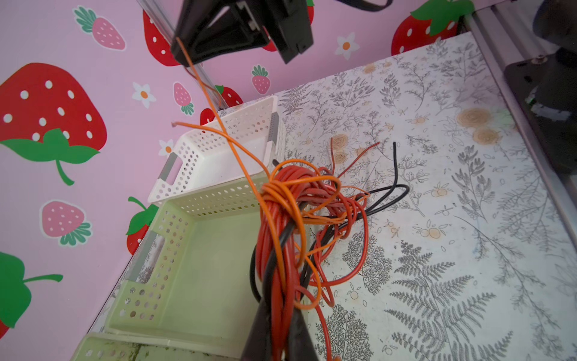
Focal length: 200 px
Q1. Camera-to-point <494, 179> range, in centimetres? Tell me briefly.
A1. Approximately 25.3cm.

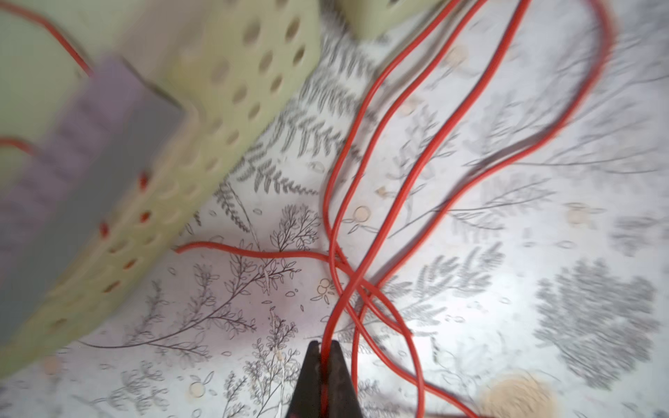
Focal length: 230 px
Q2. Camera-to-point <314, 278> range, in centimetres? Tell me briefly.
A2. Approximately 12.9cm.

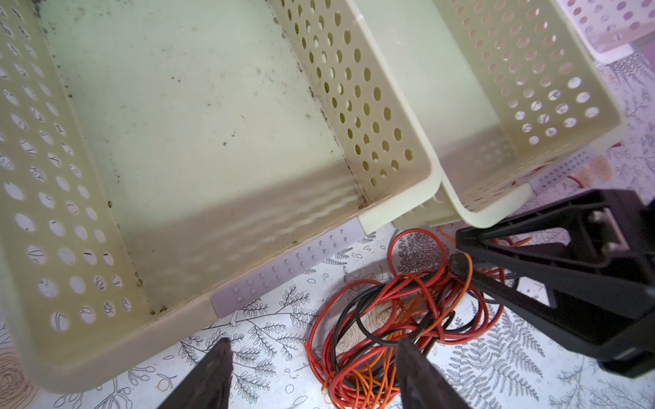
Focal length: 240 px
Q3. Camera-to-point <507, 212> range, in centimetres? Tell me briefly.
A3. Approximately 16.2cm.

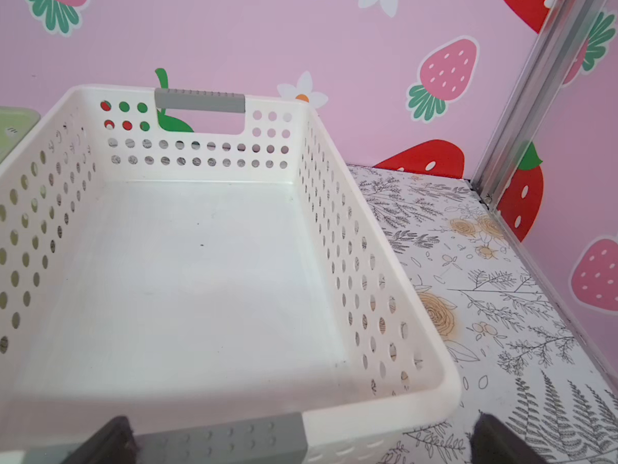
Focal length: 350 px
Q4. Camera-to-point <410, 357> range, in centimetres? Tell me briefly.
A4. Approximately 16.0cm.

